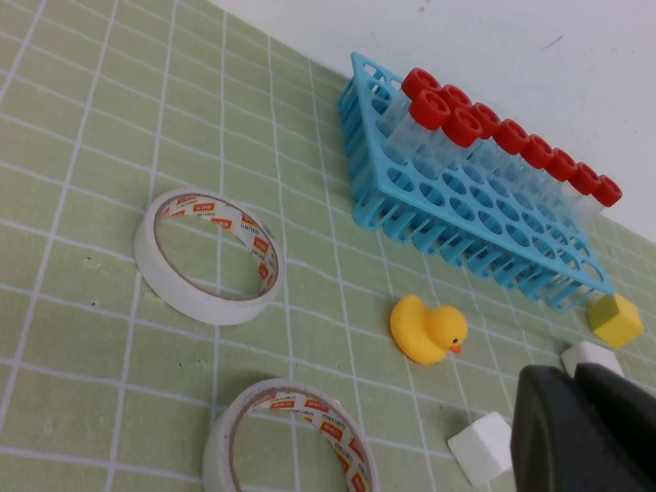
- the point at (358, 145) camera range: 61.0 centimeters
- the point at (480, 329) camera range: 56.0 centimeters
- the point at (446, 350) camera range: 46.5 centimeters
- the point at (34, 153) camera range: 39.1 centimeters
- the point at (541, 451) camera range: 9.7 centimeters
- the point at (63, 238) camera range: 36.1 centimeters
